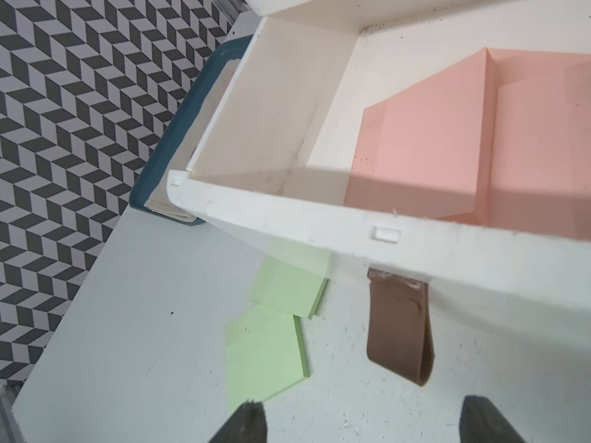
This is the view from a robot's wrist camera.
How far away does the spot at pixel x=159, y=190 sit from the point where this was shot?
48.0 cm
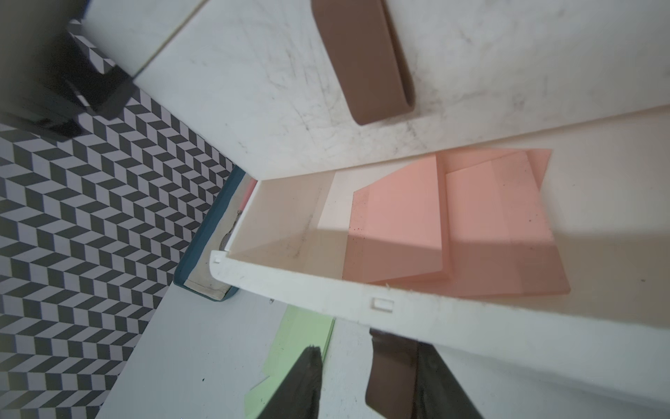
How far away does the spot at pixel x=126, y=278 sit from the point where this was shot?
48.0 cm
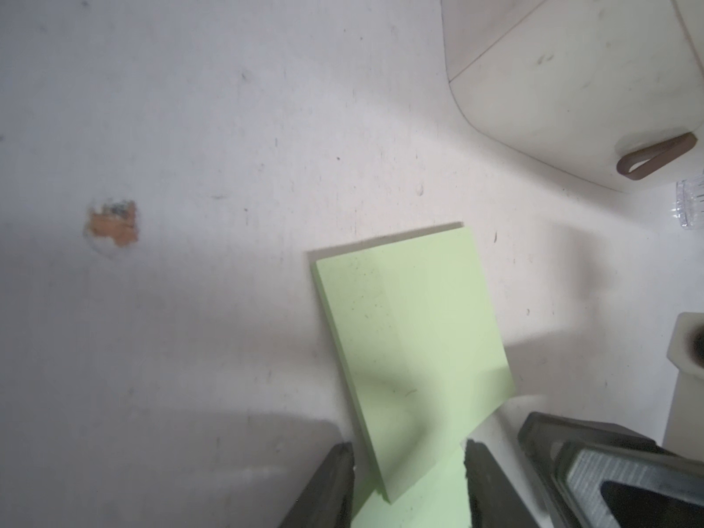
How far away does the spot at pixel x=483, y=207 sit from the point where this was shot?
14.3 cm
